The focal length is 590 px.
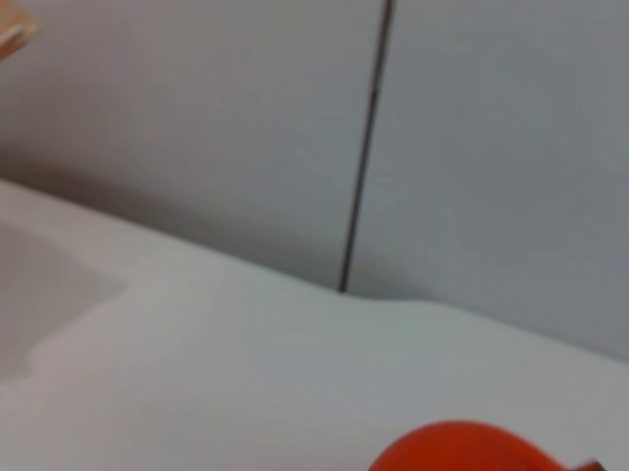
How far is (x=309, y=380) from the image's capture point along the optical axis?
271mm

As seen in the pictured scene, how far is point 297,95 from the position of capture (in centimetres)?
32.2

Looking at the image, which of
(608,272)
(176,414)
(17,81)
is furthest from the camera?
(17,81)

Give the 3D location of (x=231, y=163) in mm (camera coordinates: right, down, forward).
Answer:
(-53, -44, 353)

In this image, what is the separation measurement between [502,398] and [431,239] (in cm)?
9.1

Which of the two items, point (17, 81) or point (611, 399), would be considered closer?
point (611, 399)

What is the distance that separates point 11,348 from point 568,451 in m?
0.244

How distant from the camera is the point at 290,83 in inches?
12.61

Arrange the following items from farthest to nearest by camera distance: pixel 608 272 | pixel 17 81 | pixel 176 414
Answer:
1. pixel 17 81
2. pixel 608 272
3. pixel 176 414

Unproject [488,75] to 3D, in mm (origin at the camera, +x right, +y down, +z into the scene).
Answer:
(79, -77, 283)

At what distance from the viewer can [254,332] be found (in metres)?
0.295

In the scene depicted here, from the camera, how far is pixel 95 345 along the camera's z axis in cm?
27.2

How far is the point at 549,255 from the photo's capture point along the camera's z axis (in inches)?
12.01

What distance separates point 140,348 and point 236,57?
16.3cm

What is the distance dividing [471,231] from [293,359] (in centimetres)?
11.6

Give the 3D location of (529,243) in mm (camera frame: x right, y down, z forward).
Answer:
(107, 4, 307)

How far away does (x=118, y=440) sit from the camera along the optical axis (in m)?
0.228

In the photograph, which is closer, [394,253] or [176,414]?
[176,414]

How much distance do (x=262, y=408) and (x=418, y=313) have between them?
0.115 m

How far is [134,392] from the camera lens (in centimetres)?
25.0

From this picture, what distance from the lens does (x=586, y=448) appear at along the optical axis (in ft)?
0.846

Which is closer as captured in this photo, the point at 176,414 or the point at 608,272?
the point at 176,414

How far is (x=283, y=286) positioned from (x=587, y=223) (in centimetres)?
16.1
